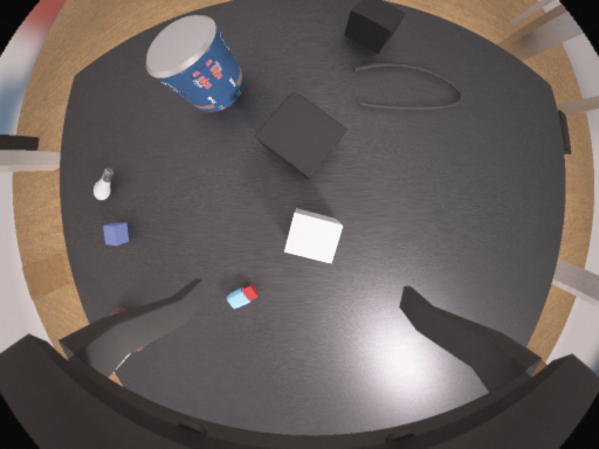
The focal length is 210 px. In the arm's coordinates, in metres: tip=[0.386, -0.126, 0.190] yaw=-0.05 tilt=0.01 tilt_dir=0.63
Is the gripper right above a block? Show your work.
Block: at (314, 235)
Going straight down, the gripper lands at: (303, 244)
Error right in the picture ≈ 0.011 m
Error up in the picture ≈ 0.010 m
Picture right, in the arm's axes = (cos(yaw), sin(yaw)) = (cos(-0.05), sin(-0.05)) = (0.999, -0.050)
Picture up, in the arm's axes = (-sin(yaw), cos(yaw)) = (0.050, 0.999)
Move = error right * picture right + error up * picture up = 0.011 * (0.999, -0.050) + 0.010 * (0.050, 0.999) = (0.011, 0.009) m
Target = tip + move = (0.386, -0.126) + (0.011, 0.009) = (0.397, -0.117) m
Distance to move = sqrt(0.011^2 + 0.009^2) = 0.014 m
Lined up (within 0.02 m)? 0.014 < 0.02, so yes
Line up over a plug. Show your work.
Plug: at (242, 296)
Going straight down, the gripper lands at: (303, 244)
Error right in the picture ≈ -0.073 m
Error up in the picture ≈ -0.080 m
Picture right, in the arm's axes = (cos(yaw), sin(yaw)) = (cos(-0.05), sin(-0.05)) = (0.999, -0.050)
Picture up, in the arm's axes = (-sin(yaw), cos(yaw)) = (0.050, 0.999)
Move = error right * picture right + error up * picture up = -0.073 * (0.999, -0.050) + (-0.080) * (0.050, 0.999) = (-0.077, -0.076) m
Target = tip + move = (0.386, -0.126) + (-0.077, -0.076) = (0.309, -0.202) m
Distance to move = sqrt((-0.077)^2 + (-0.076)^2) = 0.108 m
Lined up before moving (within 0.02 m)? 0.108 >= 0.02, so no
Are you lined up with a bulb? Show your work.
Bulb: at (103, 185)
Going straight down, the gripper lands at: (303, 244)
Error right in the picture ≈ -0.301 m
Error up in the picture ≈ 0.067 m
Picture right, in the arm's axes = (cos(yaw), sin(yaw)) = (cos(-0.05), sin(-0.05)) = (0.999, -0.050)
Picture up, in the arm's axes = (-sin(yaw), cos(yaw)) = (0.050, 0.999)
Move = error right * picture right + error up * picture up = -0.301 * (0.999, -0.050) + 0.067 * (0.050, 0.999) = (-0.297, 0.082) m
Target = tip + move = (0.386, -0.126) + (-0.297, 0.082) = (0.089, -0.044) m
Distance to move = sqrt((-0.297)^2 + 0.082^2) = 0.308 m
Lined up (within 0.02 m)? 0.308 >= 0.02, so no
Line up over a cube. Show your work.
Cube: at (116, 234)
Going straight down, the gripper lands at: (303, 244)
Error right in the picture ≈ -0.270 m
Error up in the picture ≈ -0.007 m (measured parallel to the ground, though from here the point appears above the landing spot)
Picture right, in the arm's axes = (cos(yaw), sin(yaw)) = (cos(-0.05), sin(-0.05)) = (0.999, -0.050)
Picture up, in the arm's axes = (-sin(yaw), cos(yaw)) = (0.050, 0.999)
Move = error right * picture right + error up * picture up = -0.270 * (0.999, -0.050) + (-0.007) * (0.050, 0.999) = (-0.270, 0.007) m
Target = tip + move = (0.386, -0.126) + (-0.270, 0.007) = (0.116, -0.119) m
Distance to move = sqrt((-0.270)^2 + 0.007^2) = 0.270 m
Lined up before moving (within 0.02 m)? 0.270 >= 0.02, so no
